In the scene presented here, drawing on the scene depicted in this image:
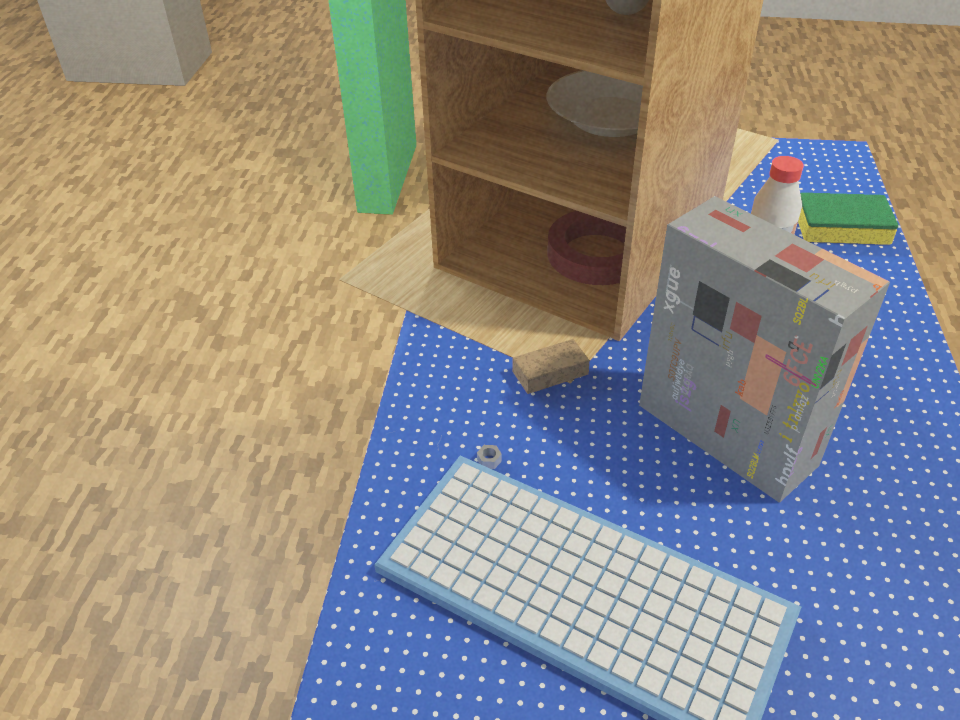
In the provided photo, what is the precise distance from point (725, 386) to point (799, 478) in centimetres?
10.7

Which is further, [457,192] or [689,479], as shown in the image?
[457,192]

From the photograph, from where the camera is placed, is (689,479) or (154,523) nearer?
(689,479)

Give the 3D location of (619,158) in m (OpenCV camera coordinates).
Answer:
(0.140, -0.202, 0.874)

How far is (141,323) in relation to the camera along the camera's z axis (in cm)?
237.2

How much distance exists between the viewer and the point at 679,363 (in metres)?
0.751

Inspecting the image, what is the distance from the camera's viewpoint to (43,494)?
194.7 cm

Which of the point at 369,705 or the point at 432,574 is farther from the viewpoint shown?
the point at 432,574

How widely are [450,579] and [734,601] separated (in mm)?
216

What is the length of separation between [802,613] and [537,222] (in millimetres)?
545

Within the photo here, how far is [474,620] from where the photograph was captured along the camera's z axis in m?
0.656

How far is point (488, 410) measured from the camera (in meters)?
0.824

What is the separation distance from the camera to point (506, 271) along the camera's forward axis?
0.967 meters

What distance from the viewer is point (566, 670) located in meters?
0.629

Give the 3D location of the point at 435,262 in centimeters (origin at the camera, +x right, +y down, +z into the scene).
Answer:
(-5.0, -11.0, 97.9)

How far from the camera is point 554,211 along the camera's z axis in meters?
1.052

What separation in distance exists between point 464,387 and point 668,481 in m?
0.215
